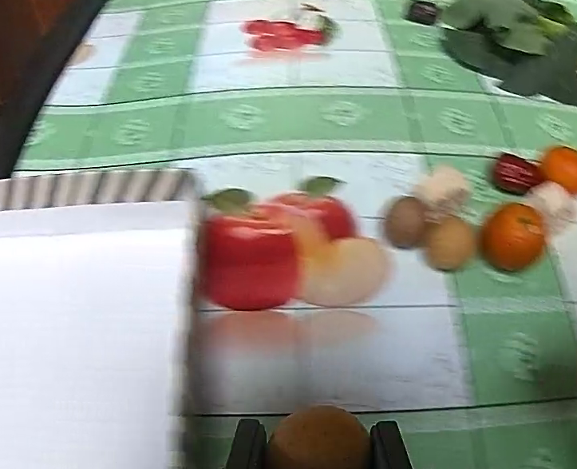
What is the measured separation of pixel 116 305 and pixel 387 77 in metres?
0.219

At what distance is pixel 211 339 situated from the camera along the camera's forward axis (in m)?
0.201

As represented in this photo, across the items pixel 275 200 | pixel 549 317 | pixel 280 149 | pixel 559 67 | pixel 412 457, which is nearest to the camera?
pixel 412 457

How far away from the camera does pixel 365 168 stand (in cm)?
25.8

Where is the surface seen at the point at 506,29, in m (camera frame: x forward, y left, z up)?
(0.293, -0.144, 0.145)

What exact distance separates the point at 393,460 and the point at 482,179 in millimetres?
195

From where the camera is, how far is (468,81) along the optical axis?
308 millimetres

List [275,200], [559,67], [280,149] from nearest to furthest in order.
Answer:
1. [275,200]
2. [280,149]
3. [559,67]

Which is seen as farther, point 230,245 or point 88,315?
point 230,245

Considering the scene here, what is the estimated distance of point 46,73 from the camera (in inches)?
12.87

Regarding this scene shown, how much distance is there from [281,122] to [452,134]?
99mm

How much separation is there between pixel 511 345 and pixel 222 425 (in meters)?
0.127

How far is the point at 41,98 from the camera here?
0.308 m

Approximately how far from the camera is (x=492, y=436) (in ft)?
0.559

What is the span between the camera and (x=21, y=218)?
21.5 centimetres

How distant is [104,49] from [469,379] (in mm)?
344

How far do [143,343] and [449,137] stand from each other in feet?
0.656

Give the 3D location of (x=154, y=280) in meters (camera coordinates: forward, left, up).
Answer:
(0.214, 0.060, -0.019)

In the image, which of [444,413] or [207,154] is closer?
[444,413]

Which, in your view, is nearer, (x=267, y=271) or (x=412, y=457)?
(x=412, y=457)

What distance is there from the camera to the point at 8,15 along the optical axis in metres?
1.058

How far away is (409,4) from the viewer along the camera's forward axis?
1.160 feet

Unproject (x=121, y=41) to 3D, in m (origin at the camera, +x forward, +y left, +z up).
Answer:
(0.358, 0.132, 0.158)
